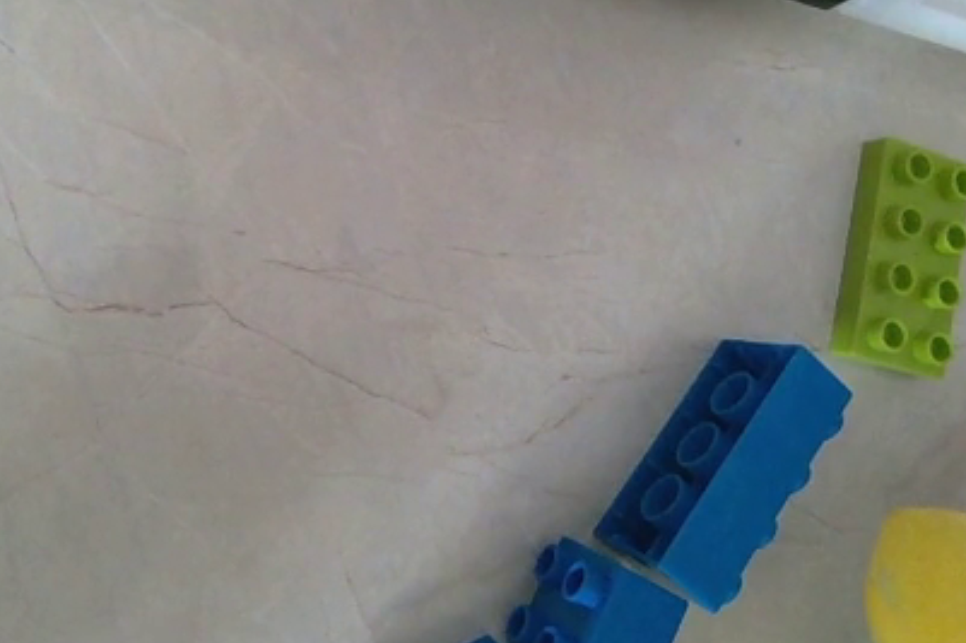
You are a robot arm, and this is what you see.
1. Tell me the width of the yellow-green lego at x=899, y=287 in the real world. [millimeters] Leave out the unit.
34
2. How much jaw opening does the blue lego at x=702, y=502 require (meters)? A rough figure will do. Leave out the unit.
0.04
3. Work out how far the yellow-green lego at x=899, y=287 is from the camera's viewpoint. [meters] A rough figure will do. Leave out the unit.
0.26
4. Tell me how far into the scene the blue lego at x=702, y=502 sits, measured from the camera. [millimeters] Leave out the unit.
218
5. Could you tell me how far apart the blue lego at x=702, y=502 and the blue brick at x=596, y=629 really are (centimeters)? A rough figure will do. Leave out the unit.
4
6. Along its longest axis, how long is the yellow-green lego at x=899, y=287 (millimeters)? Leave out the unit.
63
